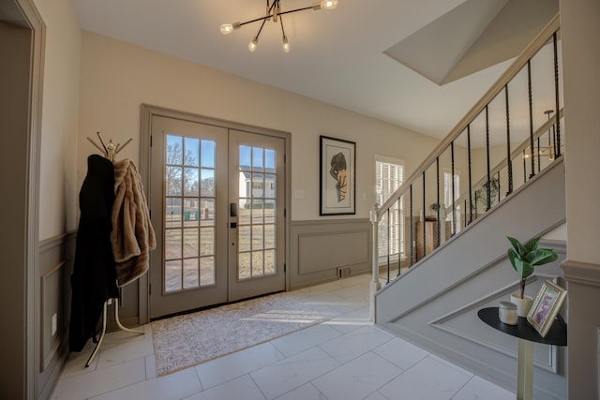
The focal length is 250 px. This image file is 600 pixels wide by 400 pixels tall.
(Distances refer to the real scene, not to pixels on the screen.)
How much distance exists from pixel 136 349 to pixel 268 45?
3028mm

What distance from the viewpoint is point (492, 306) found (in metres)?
1.73

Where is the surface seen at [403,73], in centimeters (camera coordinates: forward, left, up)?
(312, -128, 157)

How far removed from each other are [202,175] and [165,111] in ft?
2.50

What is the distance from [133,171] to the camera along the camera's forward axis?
207 centimetres

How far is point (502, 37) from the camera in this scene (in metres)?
2.76

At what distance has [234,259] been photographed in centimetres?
311

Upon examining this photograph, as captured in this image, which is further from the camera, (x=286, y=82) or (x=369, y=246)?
(x=369, y=246)

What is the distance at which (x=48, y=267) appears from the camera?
1.63m

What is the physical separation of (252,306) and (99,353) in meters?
1.42

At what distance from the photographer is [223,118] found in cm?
302

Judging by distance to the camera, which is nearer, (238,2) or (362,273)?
(238,2)

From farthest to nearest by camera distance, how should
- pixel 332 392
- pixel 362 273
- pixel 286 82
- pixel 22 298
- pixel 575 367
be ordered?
pixel 362 273
pixel 286 82
pixel 332 392
pixel 22 298
pixel 575 367

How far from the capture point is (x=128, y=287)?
8.18 ft

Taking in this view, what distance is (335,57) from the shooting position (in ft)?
9.12

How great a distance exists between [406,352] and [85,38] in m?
3.97

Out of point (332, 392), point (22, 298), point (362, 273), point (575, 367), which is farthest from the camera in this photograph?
point (362, 273)

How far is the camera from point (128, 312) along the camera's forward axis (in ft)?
8.18

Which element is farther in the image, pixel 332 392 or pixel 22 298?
pixel 332 392

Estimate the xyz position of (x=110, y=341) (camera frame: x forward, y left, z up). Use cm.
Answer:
(222, 167, -124)

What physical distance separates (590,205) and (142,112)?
3.27 m

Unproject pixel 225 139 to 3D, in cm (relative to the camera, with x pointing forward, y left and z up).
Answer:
(304, 90, 73)

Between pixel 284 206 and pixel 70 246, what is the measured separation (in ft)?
7.31
